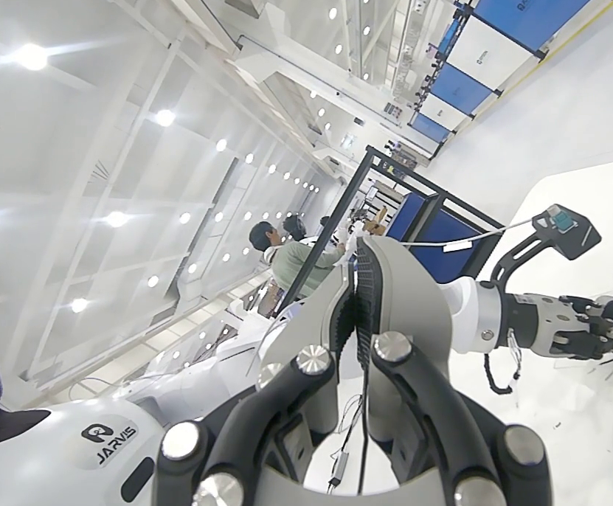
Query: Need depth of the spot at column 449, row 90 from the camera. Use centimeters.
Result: About 525.2 cm.
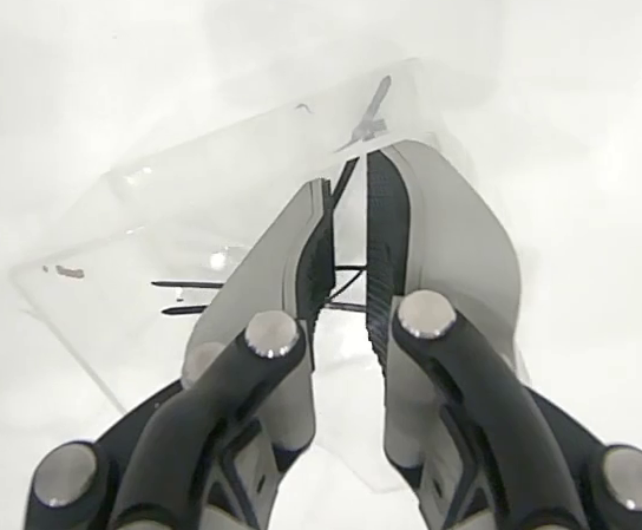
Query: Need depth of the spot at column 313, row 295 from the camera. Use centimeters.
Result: About 10.4 cm.
